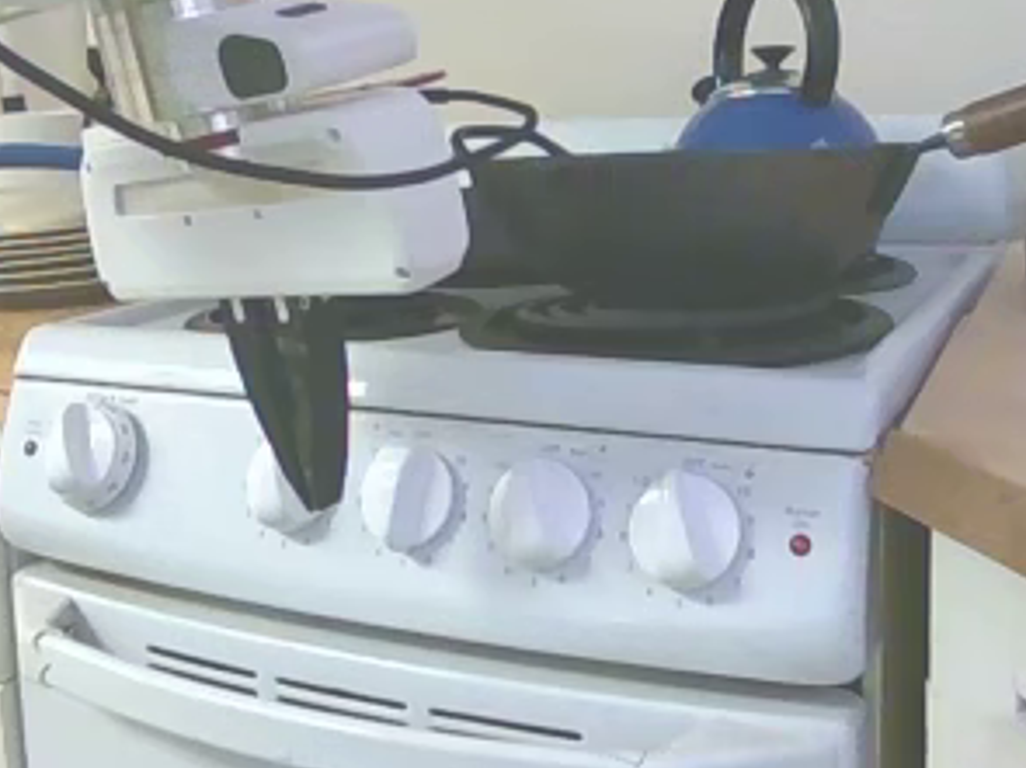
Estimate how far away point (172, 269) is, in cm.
59.4
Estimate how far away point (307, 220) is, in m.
0.53
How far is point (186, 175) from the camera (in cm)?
57.4
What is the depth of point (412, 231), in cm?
50.3
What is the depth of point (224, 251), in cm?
56.8
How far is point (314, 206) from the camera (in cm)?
52.5
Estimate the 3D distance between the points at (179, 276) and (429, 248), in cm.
13.8
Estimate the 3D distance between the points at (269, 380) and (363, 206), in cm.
11.6
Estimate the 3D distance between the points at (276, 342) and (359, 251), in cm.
8.0
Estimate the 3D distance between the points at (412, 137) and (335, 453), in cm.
15.5
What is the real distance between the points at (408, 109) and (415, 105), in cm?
0.5
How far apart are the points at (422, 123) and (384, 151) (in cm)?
2.5
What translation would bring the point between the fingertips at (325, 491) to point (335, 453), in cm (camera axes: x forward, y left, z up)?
-1.1, -0.5, 1.8
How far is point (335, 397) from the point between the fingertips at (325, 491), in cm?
4.6
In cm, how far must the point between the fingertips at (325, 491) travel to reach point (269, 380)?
5.7
